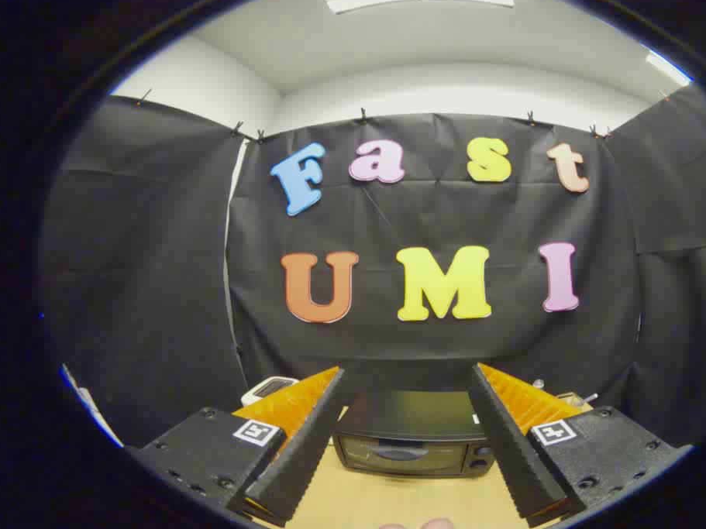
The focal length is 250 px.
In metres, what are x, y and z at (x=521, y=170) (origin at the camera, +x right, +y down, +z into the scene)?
(0.690, -0.483, 0.821)

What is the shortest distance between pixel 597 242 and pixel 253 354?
1631mm

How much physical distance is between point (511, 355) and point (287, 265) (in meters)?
0.990

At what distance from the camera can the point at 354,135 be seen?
1.081 m

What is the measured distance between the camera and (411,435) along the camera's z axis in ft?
1.220

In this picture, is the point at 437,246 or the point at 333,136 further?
the point at 333,136

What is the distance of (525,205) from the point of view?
799mm

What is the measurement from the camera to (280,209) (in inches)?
44.34

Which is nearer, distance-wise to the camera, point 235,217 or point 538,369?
point 538,369

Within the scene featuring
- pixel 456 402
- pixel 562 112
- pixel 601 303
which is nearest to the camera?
pixel 456 402

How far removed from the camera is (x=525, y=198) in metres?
0.802

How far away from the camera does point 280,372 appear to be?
0.967m

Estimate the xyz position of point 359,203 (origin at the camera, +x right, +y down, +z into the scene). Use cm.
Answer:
(2.1, -29.0, 101.0)

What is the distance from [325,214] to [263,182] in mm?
479

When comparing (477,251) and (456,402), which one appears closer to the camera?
(456,402)

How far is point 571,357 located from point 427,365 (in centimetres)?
62.2

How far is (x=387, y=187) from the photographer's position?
983 millimetres

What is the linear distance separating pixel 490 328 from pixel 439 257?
0.364 metres

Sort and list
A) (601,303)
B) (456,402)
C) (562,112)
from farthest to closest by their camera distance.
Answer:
(562,112), (601,303), (456,402)

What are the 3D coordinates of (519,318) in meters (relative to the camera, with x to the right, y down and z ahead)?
(0.603, 0.232, 0.750)

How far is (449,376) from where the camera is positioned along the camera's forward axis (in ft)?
2.602

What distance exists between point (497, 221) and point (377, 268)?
0.522m

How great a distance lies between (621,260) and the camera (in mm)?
595
